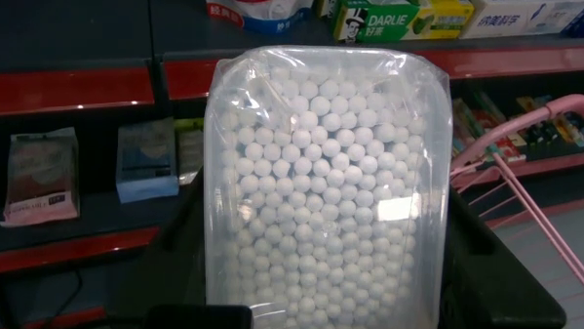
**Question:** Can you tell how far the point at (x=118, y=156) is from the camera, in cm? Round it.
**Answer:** 68 cm

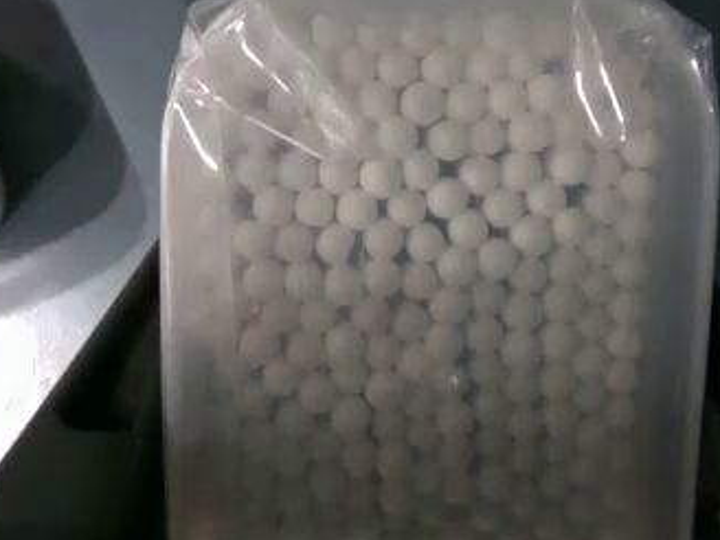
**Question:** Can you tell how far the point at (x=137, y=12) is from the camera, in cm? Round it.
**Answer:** 21 cm

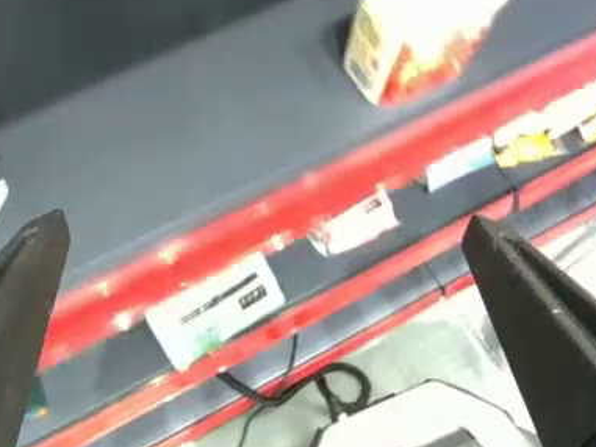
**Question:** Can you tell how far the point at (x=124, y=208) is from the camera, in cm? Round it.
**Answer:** 33 cm

